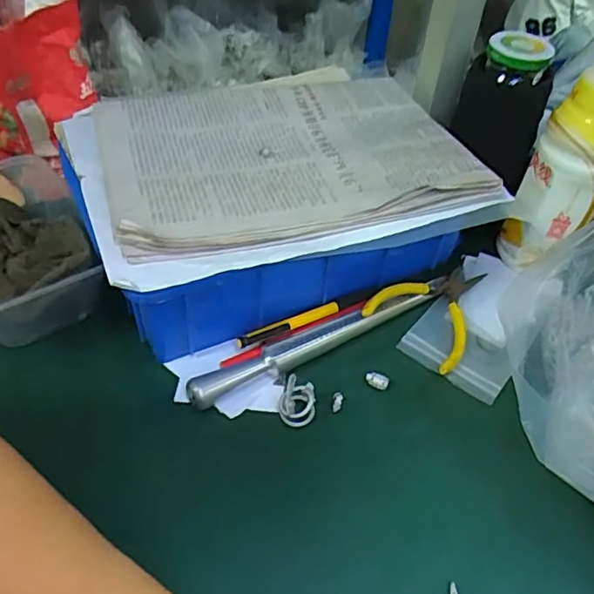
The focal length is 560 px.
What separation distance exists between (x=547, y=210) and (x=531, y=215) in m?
0.012

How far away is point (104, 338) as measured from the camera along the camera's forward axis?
1.395 ft

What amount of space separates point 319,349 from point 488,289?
164 mm

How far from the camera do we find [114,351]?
1.382ft

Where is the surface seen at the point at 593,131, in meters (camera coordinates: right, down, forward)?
(0.215, -0.120, 0.408)

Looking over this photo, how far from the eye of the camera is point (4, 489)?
0.837ft

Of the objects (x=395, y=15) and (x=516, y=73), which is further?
(x=395, y=15)

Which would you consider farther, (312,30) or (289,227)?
(312,30)

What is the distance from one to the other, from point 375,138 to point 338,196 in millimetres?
77

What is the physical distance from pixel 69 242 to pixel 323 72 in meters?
0.284

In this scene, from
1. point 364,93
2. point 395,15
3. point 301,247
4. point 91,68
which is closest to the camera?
point 301,247

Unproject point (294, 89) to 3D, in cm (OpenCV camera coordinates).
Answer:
(-0.2, -18.4, 49.8)

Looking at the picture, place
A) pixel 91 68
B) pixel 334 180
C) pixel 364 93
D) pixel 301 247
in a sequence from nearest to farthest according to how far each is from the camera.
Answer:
pixel 301 247 → pixel 334 180 → pixel 364 93 → pixel 91 68

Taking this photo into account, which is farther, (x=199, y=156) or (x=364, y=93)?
(x=364, y=93)

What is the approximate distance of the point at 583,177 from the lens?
1.372ft

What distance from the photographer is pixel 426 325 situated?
0.451 metres

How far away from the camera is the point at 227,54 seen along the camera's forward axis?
1.976 meters

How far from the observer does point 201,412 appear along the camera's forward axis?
386mm

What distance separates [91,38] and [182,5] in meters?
0.570

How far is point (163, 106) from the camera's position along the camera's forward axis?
45.6cm

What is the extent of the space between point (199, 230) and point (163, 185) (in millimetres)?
58

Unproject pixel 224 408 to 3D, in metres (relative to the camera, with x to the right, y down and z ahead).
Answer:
(-0.050, 0.077, 0.388)

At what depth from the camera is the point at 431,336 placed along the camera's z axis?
44.2 cm
